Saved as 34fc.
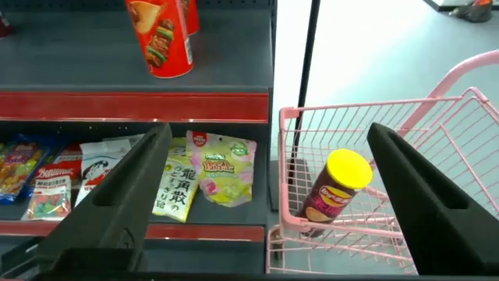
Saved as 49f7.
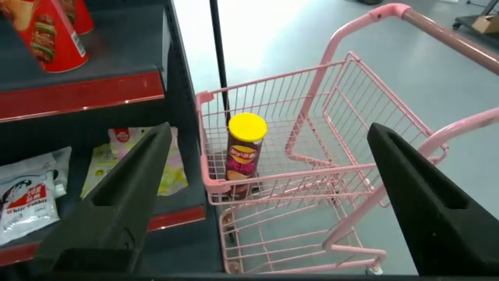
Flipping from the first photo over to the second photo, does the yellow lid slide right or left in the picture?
left
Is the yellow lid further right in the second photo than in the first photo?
no
